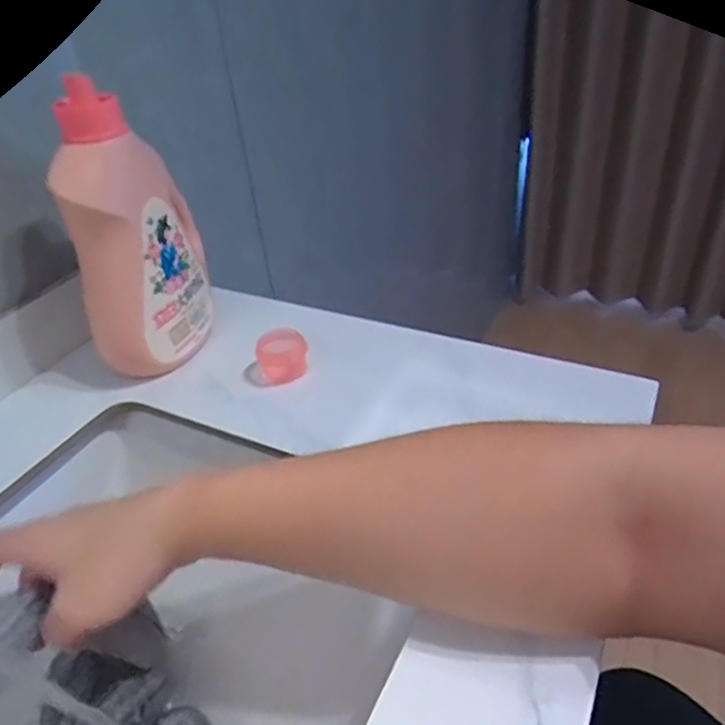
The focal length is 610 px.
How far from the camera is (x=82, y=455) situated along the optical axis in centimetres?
52.5

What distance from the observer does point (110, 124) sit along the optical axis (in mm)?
439

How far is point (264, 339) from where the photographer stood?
1.618ft

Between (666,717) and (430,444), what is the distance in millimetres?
505

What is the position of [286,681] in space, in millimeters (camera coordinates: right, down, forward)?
(-50, 211, 401)

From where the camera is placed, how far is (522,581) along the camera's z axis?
11.57 inches

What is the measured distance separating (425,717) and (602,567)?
110 mm

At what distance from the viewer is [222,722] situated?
401 mm

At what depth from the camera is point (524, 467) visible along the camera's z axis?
0.994 feet

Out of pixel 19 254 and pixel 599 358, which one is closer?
pixel 19 254

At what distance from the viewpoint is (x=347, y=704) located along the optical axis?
366mm

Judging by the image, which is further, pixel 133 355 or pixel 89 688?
pixel 133 355

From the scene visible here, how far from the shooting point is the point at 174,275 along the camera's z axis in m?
0.51

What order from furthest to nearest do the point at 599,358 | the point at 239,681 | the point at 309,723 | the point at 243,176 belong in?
the point at 599,358
the point at 243,176
the point at 239,681
the point at 309,723

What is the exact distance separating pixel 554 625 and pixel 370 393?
22.7 centimetres

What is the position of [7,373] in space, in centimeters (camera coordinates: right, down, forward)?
(-29.4, 0.9, 50.1)

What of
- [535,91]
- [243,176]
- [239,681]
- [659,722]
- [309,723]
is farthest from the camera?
[535,91]

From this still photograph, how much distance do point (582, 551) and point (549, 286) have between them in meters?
1.93

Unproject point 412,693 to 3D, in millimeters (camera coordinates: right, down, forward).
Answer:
(24, 162, 297)

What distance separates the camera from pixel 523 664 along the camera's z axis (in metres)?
0.30

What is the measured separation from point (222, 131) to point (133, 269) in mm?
347

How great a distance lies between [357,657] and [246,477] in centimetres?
14.4

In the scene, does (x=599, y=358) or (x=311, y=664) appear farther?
(x=599, y=358)
